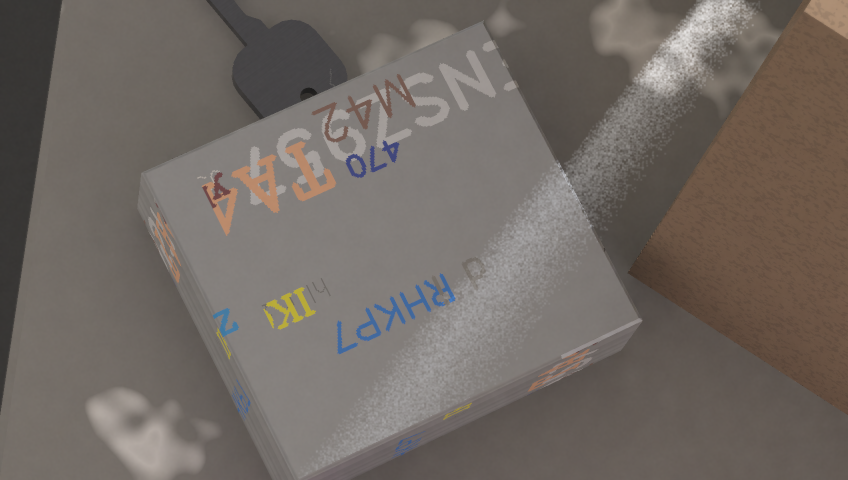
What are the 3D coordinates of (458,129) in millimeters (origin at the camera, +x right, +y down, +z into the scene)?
(7, -24, 689)

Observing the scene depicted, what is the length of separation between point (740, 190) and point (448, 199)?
0.245ft

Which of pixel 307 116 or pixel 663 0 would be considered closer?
pixel 307 116

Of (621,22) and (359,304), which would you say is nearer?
(359,304)

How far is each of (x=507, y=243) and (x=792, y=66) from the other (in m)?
0.12

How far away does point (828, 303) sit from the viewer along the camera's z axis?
26.03 inches

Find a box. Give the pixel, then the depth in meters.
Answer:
(386,260), 0.679 meters

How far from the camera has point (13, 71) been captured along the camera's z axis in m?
1.61

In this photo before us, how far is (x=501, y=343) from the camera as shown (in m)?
0.68

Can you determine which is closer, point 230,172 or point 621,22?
point 230,172

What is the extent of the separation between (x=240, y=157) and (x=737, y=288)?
109mm

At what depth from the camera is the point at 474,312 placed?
67.8 centimetres

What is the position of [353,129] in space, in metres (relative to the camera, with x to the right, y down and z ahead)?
(-0.015, -0.024, 0.686)

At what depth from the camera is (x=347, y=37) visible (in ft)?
2.37

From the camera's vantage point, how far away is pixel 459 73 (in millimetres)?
693

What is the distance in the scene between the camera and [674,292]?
0.71 meters

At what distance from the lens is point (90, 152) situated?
2.321 feet

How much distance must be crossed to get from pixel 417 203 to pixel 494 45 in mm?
40
